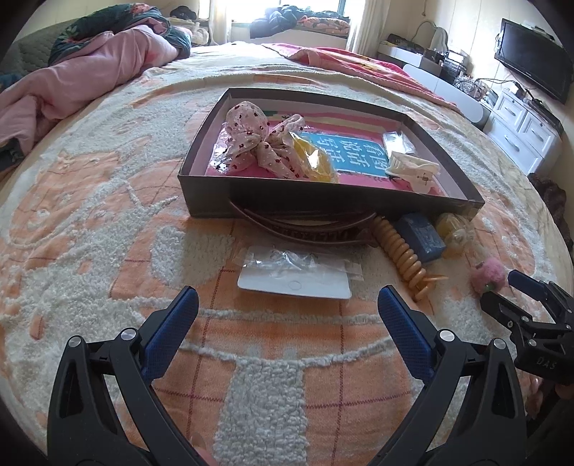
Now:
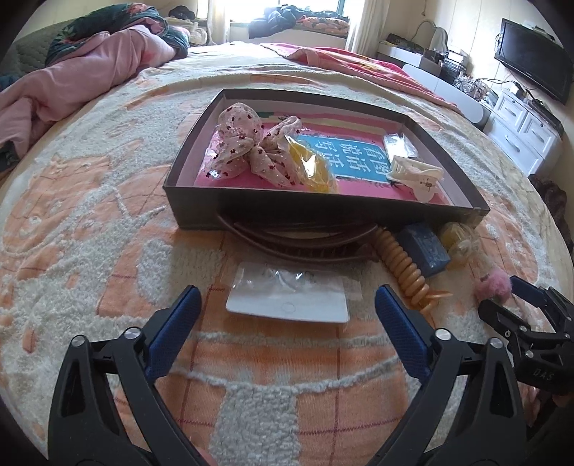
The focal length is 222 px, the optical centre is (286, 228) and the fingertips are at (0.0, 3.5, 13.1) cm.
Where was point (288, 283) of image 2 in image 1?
[294, 262]
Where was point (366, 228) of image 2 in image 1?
[365, 215]
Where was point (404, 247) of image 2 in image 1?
[402, 234]
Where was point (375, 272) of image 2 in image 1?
[374, 257]
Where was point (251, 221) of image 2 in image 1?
[259, 209]
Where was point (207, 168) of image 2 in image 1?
[217, 161]
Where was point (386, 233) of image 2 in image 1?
[385, 222]
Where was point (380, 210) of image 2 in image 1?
[378, 201]
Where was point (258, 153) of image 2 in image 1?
[265, 148]
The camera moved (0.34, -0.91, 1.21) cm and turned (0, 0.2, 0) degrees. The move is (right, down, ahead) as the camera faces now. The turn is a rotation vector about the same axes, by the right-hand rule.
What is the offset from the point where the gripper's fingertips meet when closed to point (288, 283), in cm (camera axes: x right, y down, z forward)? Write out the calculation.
Match in image 1: (294, 262)
Lens distortion: small
Without the rotation = (294, 262) rotated by (0, -0.2, 0) degrees = (293, 262)
Disparity in y = 262 - 283 = -21 px
Pixels from centre = 262 - 228 = 34 px
Depth = (focal length * move down - pixels from centre * move ahead) / disparity = (222 * (-0.91) - 34 * 1.21) / (-21) = (-202.02 - 41.14) / (-21) = -243.16 / (-21) = 11.6 cm
Right of the camera = (x - centre x) * depth / focal length = (288 - 286) * 11.6 / 222 = 0.1 cm
Down from the camera = (y - centre y) * depth / focal length = (283 - 228) * 11.6 / 222 = 2.9 cm
From the fingertips = (right, down, depth) - fingertips = (0.1, 2.9, 11.6) - (0.0, 3.5, 13.1) = (0.1, -0.6, -1.5) cm
Is that point where the fingertips would close? yes
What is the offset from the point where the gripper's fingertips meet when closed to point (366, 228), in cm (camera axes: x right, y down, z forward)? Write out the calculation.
Match in image 1: (365, 215)
Lens distortion: small
Without the rotation = (365, 215) rotated by (0, -0.2, 0) degrees = (364, 215)
Disparity in y = 215 - 228 = -13 px
Pixels from centre = 215 - 228 = -13 px
Depth = (focal length * move down - pixels from centre * move ahead) / disparity = (222 * (-0.91) - (-13) * 1.21) / (-13) = (-202.02 - (-15.73)) / (-13) = -186.29 / (-13) = 14.3 cm
Right of the camera ≈ 5.4 cm
Down from the camera ≈ 0.0 cm
From the fingertips = (right, down, depth) - fingertips = (5.4, 0.0, 14.3) - (0.0, 3.5, 13.1) = (5.4, -3.5, 1.2) cm
Is that point where the fingertips would close? no
